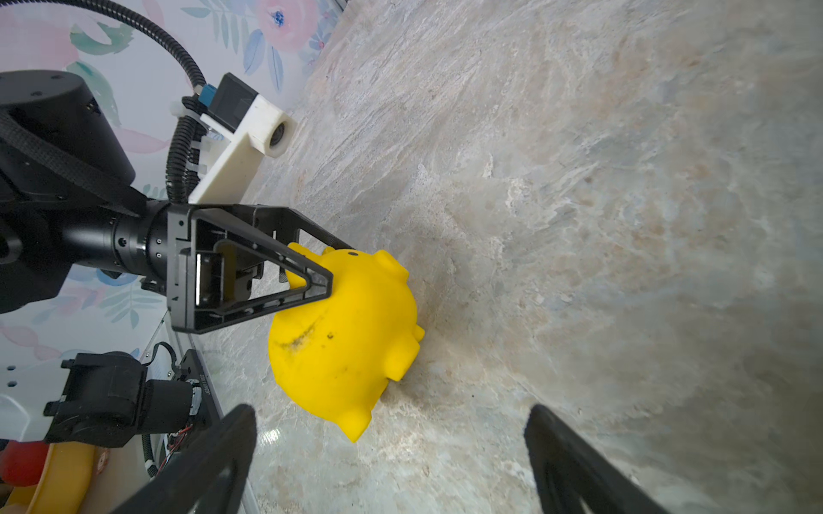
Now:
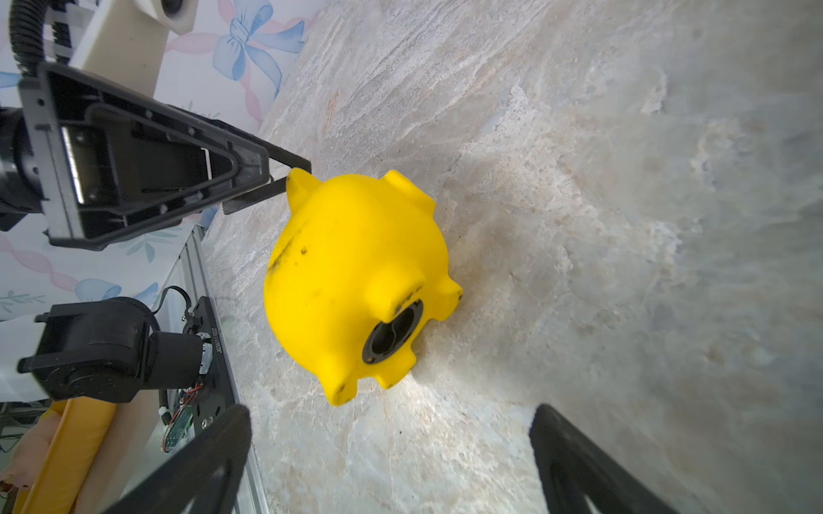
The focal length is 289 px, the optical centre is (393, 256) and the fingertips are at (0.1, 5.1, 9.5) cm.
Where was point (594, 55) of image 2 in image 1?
[459, 145]
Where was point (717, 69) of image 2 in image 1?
[513, 153]
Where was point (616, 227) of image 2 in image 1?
[475, 242]
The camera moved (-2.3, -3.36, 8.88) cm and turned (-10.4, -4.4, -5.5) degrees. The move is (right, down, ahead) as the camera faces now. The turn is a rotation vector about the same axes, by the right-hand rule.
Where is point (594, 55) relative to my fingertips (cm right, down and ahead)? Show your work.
In image 1: (459, 145)
Lens distortion: small
With the camera's turn undone = (459, 145) rotated by (10.4, 4.4, 5.5) degrees = (505, 85)
Disparity in x = 505 - 594 = -89 px
Pixels from centre = 505 - 393 = 112 px
Depth = (focal length × move right - pixels from centre × move ahead) / disparity = (289 × (-2.3) - 112 × 8.88) / (-89) = (-664.7 - 994.56) / (-89) = -1659.26 / (-89) = 18.6 cm
Right of the camera ≈ 13.0 cm
Down from the camera ≈ -12.1 cm
From the fingertips = (right, down, depth) - fingertips = (13.0, -12.1, 18.6) - (0.1, 5.1, 9.5) = (12.9, -17.2, 9.1) cm
Would closing now pinch that exact spot? no
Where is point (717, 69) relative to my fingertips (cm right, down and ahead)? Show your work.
In image 1: (513, 153)
Lens distortion: small
With the camera's turn undone = (513, 153) rotated by (10.4, 4.4, 5.5) degrees = (565, 99)
Disparity in x = 565 - 717 = -152 px
Pixels from centre = 565 - 393 = 172 px
Depth = (focal length × move right - pixels from centre × move ahead) / disparity = (289 × (-2.3) - 172 × 8.88) / (-152) = (-664.7 - 1527.36) / (-152) = -2192.06 / (-152) = 14.4 cm
Right of the camera ≈ 16.3 cm
Down from the camera ≈ -8.7 cm
From the fingertips = (right, down, depth) - fingertips = (16.3, -8.7, 14.4) - (0.1, 5.1, 9.5) = (16.2, -13.8, 4.9) cm
Would closing now pinch that exact spot? no
